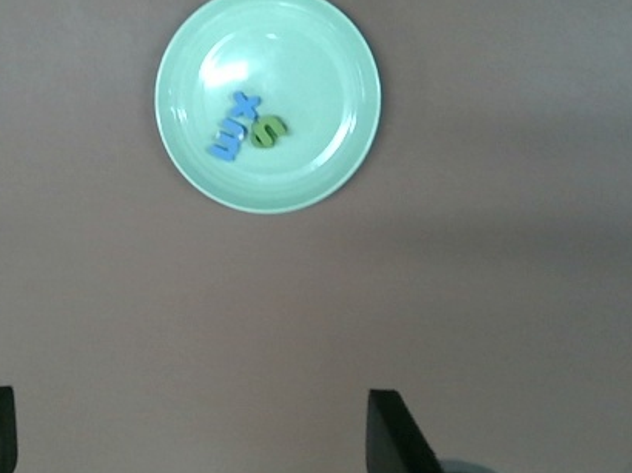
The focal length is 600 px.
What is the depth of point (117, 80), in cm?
56.9
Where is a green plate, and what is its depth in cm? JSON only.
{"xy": [273, 43], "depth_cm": 53.8}
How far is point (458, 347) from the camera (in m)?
0.57
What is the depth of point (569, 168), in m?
0.53
